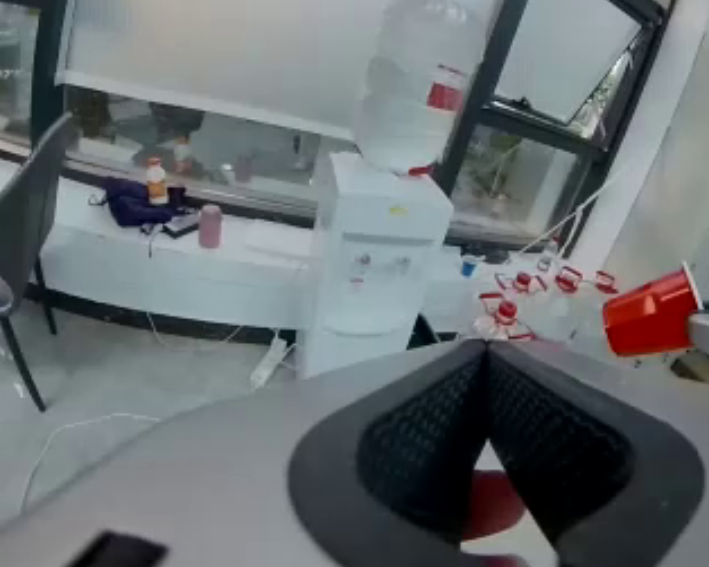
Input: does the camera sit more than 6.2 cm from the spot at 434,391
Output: yes
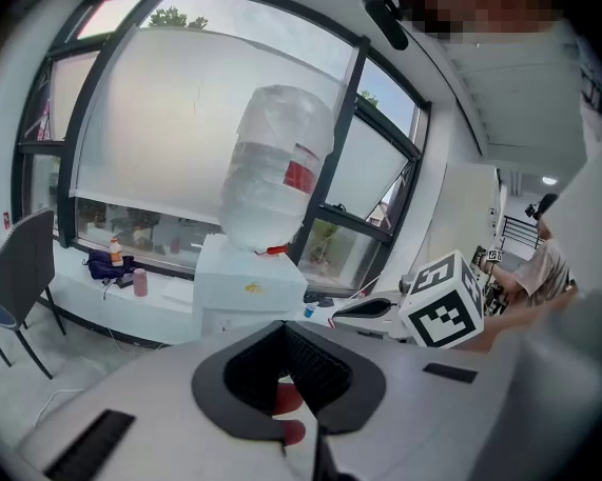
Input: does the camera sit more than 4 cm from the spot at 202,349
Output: yes
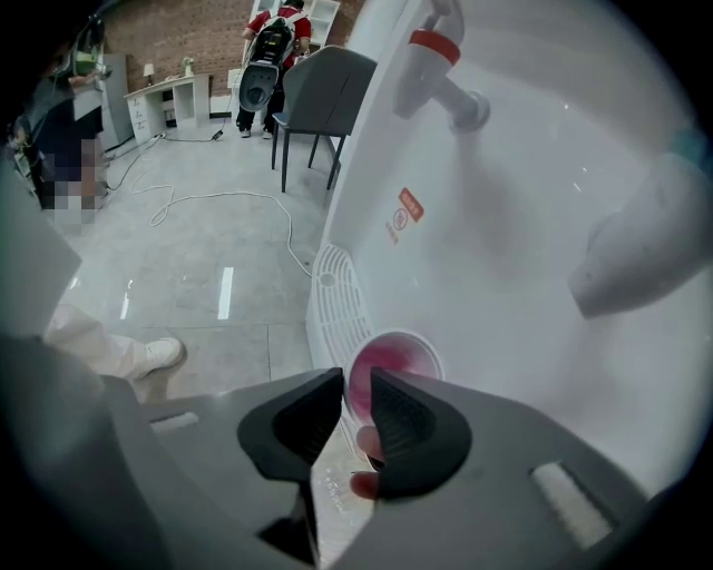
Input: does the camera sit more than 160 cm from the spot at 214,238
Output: no
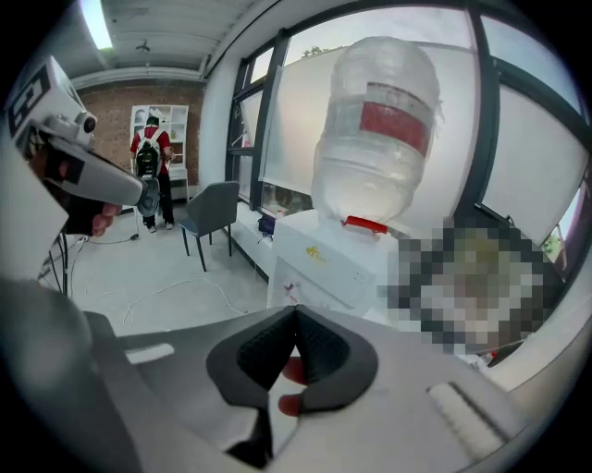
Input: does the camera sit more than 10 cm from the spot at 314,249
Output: yes
